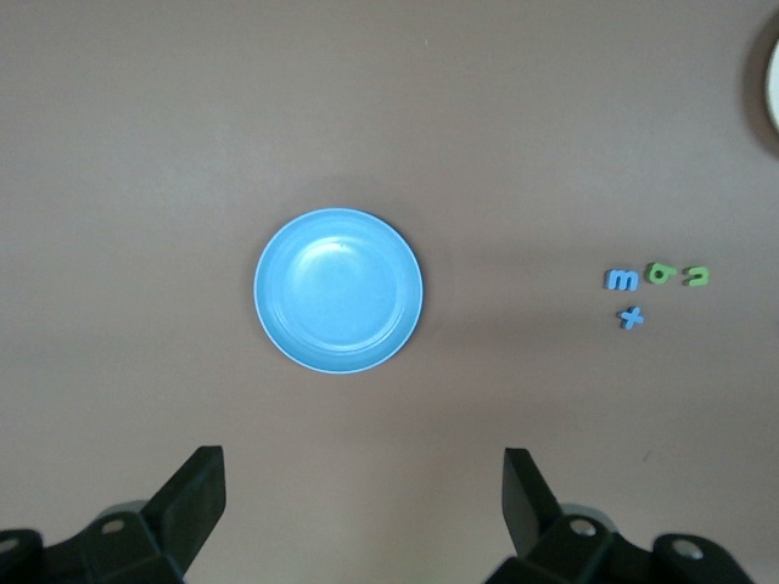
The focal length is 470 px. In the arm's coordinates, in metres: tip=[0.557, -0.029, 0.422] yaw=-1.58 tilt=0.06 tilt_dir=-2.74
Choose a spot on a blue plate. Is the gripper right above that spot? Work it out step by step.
Blue plate: at (336, 279)
Where the gripper would land: (377, 299)
Gap right in the picture ≈ -0.049 m
Gap up in the picture ≈ 0.027 m
Picture right, in the arm's axes = (cos(yaw), sin(yaw)) = (cos(-1.58), sin(-1.58)) = (-0.009, -1.000)
Picture up, in the arm's axes = (-sin(yaw), cos(yaw)) = (1.000, -0.009)
Move = gap right × picture right + gap up × picture up = -0.049 × (-0.009, -1.000) + 0.027 × (1.000, -0.009) = (0.027, 0.049) m
New position = tip + move = (0.557, -0.029) + (0.027, 0.049) = (0.584, 0.020) m
Length of the move = √(0.027² + 0.049²) = 0.056 m
Lined up (within 0.02 m)? 0.056 ≥ 0.02, so no
